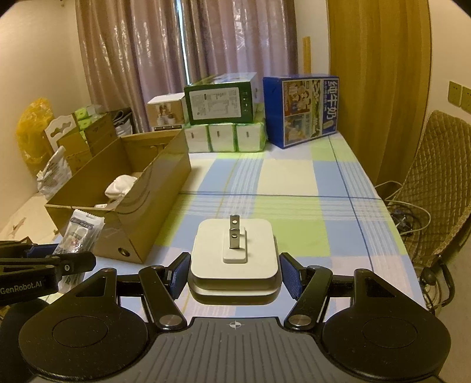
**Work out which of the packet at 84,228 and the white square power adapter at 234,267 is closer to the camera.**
white square power adapter

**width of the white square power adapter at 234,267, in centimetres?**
5.0

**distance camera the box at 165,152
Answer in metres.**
0.458

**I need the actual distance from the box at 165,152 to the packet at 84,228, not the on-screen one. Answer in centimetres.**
31.0

